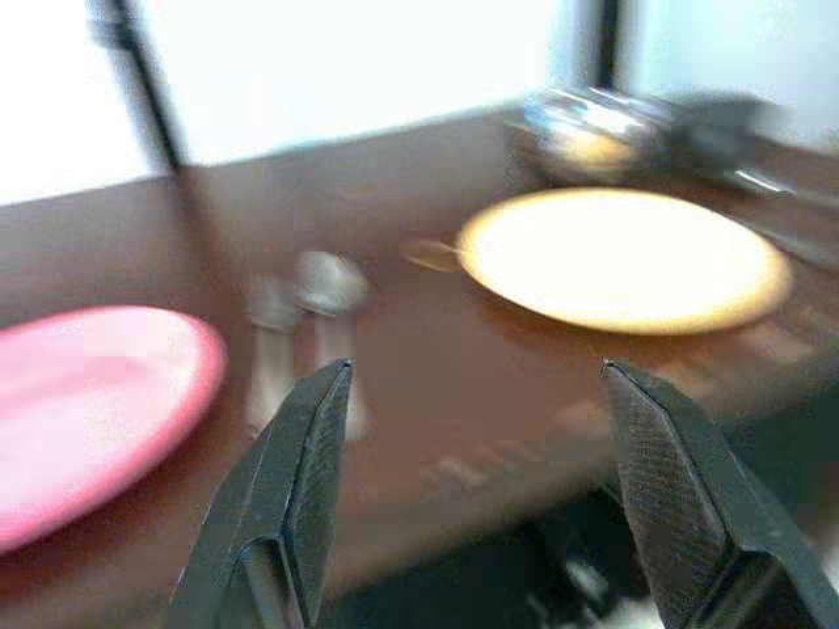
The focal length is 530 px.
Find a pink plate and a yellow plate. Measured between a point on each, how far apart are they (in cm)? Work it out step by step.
Pink plate: pixel (106, 387), depth ~ 31.0 cm
Yellow plate: pixel (586, 254), depth ~ 41.2 cm
Gap in the image plane ~ 32.5 cm
Depth gap = 41.2 - 31.0 = 10.2 cm
Total distance = sqrt(gap in the image plane**2 + depth gap**2) = sqrt(32.5**2 + 10.2**2) = 34.1 cm
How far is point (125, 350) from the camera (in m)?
0.339
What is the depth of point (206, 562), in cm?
6.5
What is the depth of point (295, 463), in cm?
7.5
